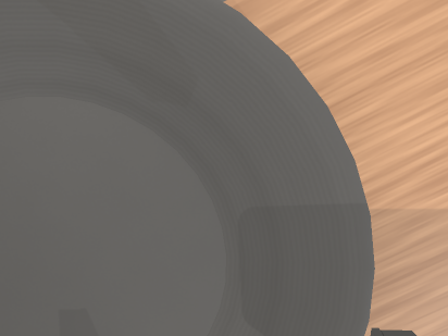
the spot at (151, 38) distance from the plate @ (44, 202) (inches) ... 2
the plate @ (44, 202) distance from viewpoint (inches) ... 7
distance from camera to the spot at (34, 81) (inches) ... 6
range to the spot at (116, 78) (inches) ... 6
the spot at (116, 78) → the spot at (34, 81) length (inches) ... 1
